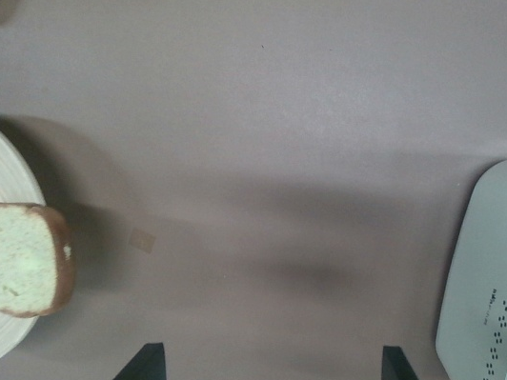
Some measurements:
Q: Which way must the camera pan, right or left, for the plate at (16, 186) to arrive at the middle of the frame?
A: left
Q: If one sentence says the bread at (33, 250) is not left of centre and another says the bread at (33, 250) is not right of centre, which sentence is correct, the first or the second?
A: the second
